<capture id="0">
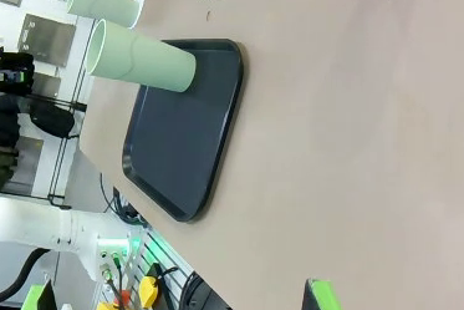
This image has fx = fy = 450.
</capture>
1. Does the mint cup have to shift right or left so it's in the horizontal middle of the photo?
right
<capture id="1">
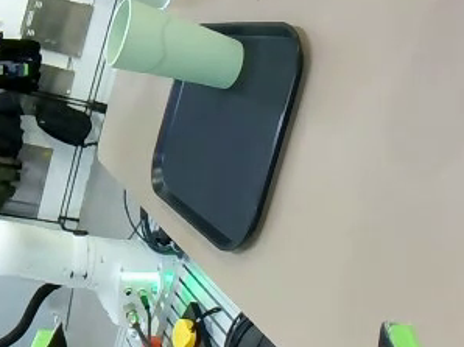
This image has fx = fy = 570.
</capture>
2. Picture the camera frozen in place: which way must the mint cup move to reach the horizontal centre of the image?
right
